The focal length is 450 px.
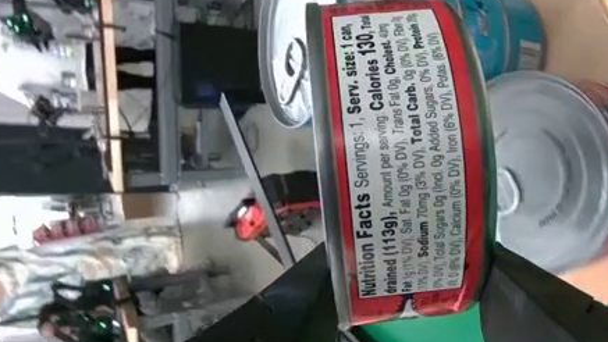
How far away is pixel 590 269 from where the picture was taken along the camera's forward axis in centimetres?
20.8

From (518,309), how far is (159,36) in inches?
105.71

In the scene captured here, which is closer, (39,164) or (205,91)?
(205,91)

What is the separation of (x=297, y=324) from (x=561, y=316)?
41 mm

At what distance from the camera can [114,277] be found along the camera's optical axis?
11.981 ft

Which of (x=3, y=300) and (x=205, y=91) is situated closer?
(x=205, y=91)

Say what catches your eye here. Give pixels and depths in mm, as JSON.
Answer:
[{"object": "red-labelled tin", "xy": [398, 160], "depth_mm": 79}]

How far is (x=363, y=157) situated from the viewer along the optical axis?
0.079 m

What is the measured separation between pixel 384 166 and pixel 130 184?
3007mm

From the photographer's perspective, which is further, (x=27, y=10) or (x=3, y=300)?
(x=3, y=300)

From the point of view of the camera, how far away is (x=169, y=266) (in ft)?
12.482

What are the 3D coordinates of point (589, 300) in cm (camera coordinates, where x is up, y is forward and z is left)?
(-2.2, 6.8, -4.7)

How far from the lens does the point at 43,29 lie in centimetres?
282.3

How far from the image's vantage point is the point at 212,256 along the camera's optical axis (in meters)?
3.799

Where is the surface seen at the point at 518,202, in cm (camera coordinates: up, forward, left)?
(-1.2, 16.0, -8.0)

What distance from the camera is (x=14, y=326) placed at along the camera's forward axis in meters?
3.400

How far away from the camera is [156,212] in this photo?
3.956 metres

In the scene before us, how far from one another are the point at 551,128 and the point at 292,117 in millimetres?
110
